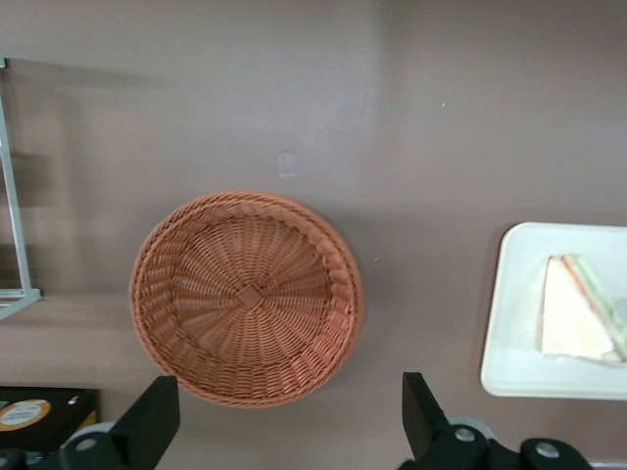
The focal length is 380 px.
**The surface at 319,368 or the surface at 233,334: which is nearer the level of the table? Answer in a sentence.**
The one that's lower is the surface at 233,334.

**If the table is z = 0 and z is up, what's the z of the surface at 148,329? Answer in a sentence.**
Measured up from the table, the surface at 148,329 is at 5.3 centimeters.

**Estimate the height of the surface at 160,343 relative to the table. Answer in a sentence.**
Relative to the table, the height of the surface at 160,343 is 4.7 centimeters.

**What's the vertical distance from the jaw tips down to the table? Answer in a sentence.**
To bring its tips level with the table, the hand must descend 36.4 centimeters.

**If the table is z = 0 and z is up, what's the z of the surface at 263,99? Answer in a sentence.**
Relative to the table, the height of the surface at 263,99 is 0.0 centimeters.

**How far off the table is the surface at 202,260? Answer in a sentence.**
Relative to the table, the height of the surface at 202,260 is 1.9 centimeters.

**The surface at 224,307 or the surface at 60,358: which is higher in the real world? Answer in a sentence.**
The one that's higher is the surface at 224,307.

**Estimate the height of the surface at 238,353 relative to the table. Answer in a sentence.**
Measured up from the table, the surface at 238,353 is at 1.8 centimeters.

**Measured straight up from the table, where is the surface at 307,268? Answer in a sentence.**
The surface at 307,268 is 1.6 centimeters above the table.

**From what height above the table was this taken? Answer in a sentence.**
The lens's height over the table is 51.3 centimeters.

